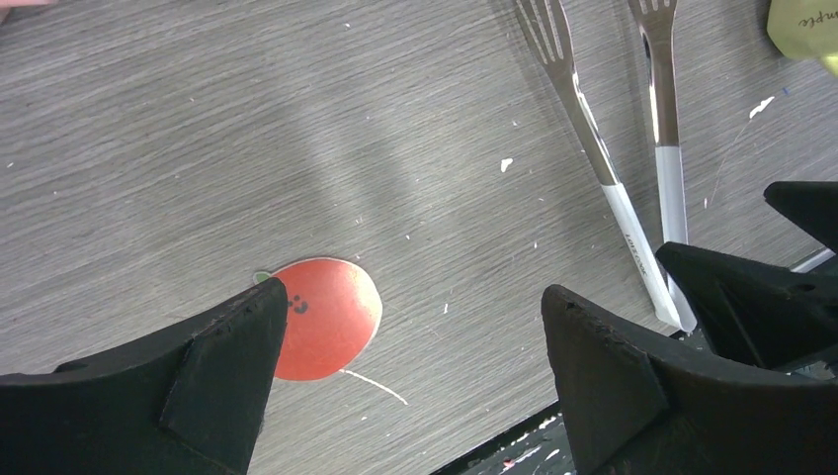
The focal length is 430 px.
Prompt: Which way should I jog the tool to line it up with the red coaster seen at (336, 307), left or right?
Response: left

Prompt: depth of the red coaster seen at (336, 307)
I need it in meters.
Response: 0.272

